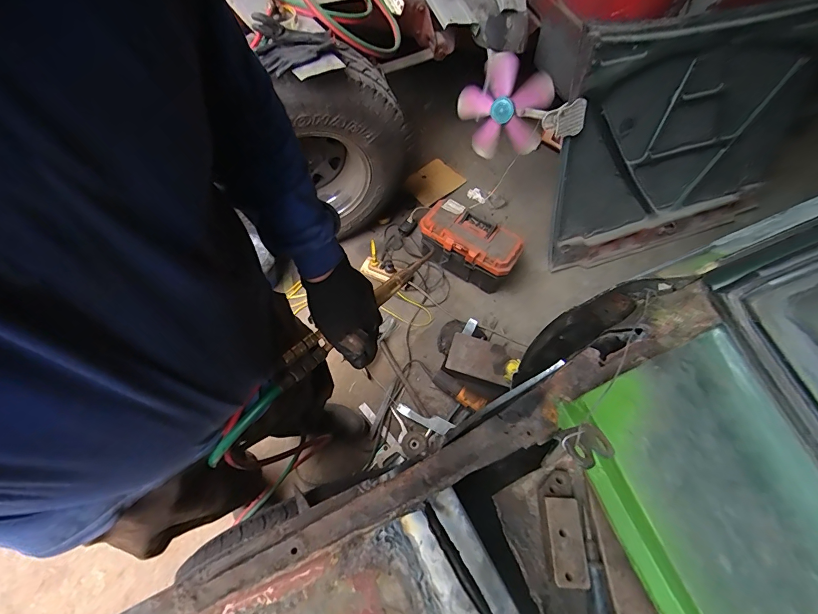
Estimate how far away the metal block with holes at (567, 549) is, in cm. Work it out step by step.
Endpoints: (560, 497), (573, 589)
Actual size ≈ 9.9 cm
Apparent size = √((573 - 560)² + (589 - 497)²) = 93 px
Focal length ≈ 400 px
Distance = focal length × actual size / apparent size = 400 × 9.9 / 93 = 42.6 cm
